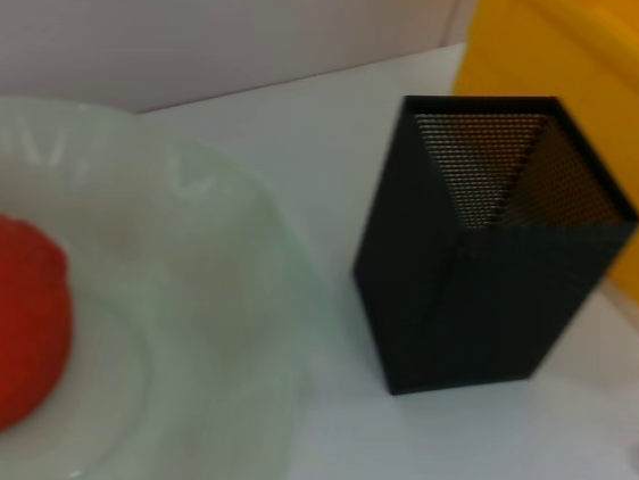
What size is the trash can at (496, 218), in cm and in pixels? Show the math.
True size ≈ 12.7 cm
Edge pixels: (496, 98), (496, 380)
Size in pixels = 380 - 98 = 282 px
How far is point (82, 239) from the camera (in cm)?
31.8
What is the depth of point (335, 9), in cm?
43.0
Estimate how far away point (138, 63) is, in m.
0.377
